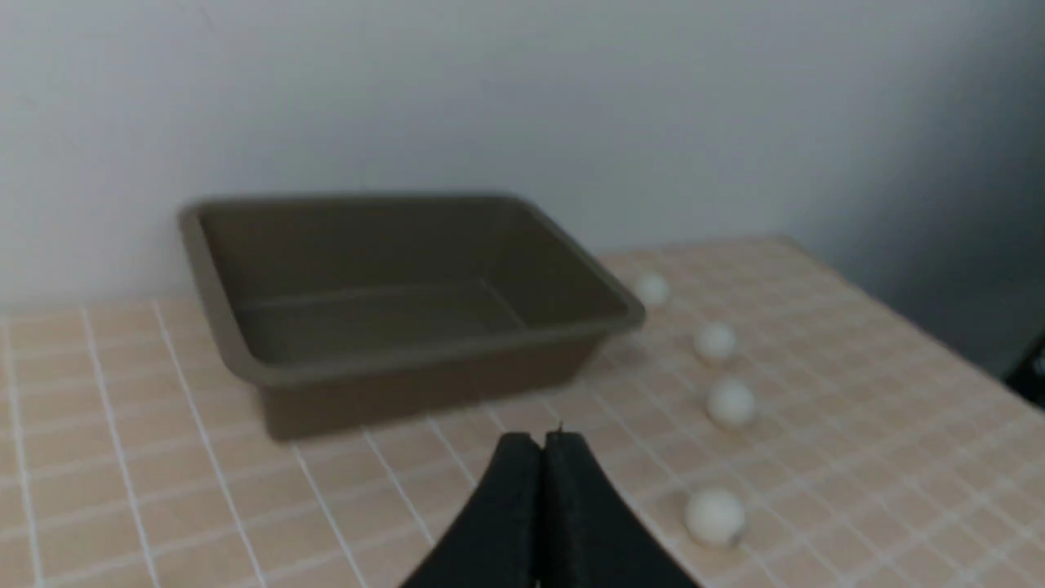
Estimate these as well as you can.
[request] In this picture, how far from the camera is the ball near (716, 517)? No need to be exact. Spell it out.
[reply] twenty inches
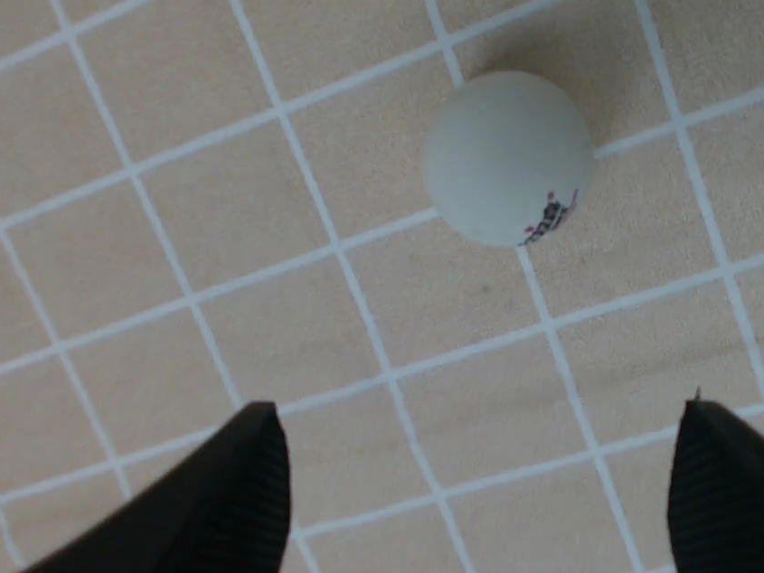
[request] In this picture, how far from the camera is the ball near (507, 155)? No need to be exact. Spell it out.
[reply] seven inches
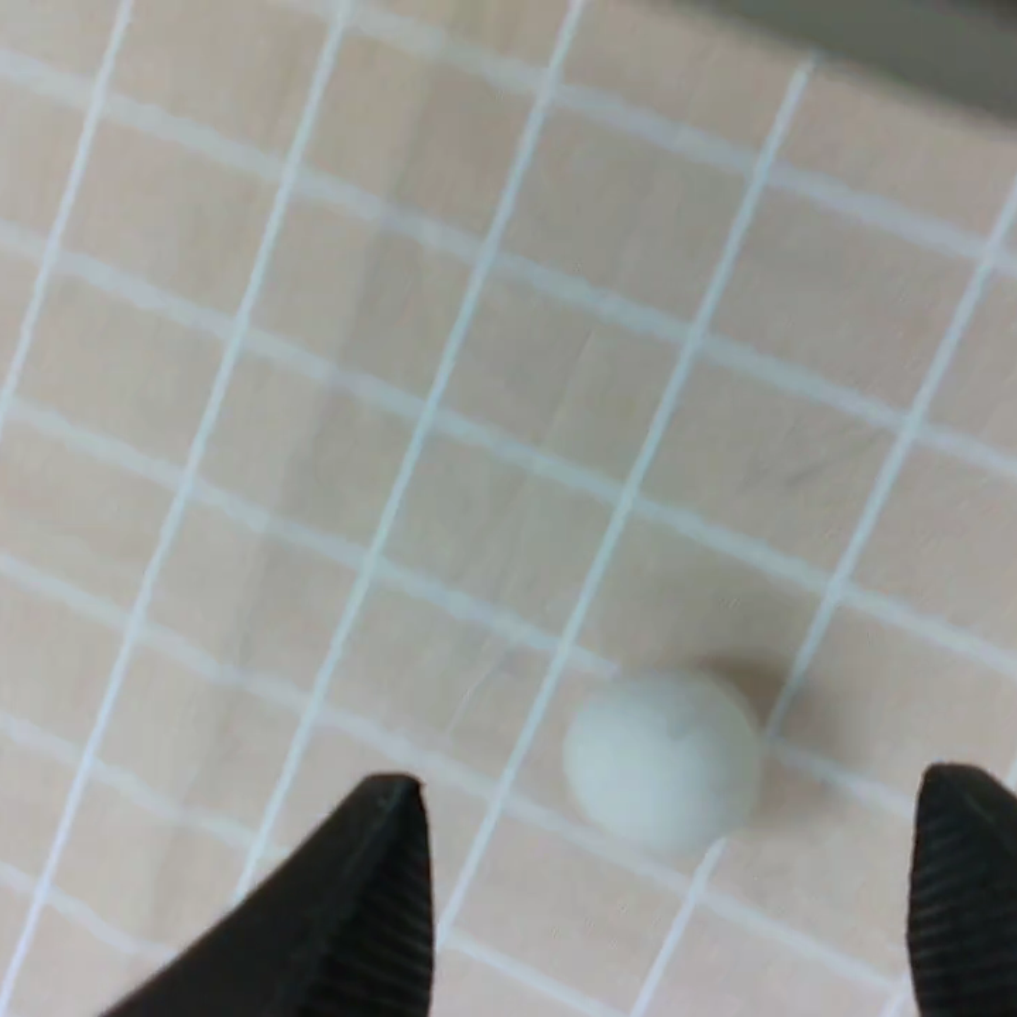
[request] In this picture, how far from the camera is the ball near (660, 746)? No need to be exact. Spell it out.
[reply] ten inches
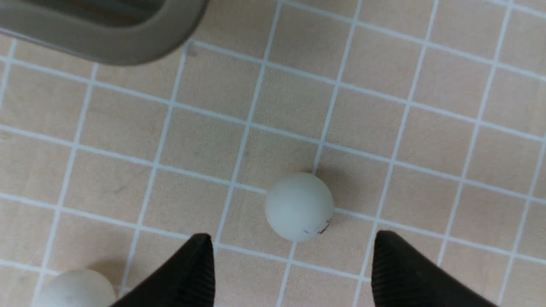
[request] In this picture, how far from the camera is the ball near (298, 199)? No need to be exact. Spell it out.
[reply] eight inches
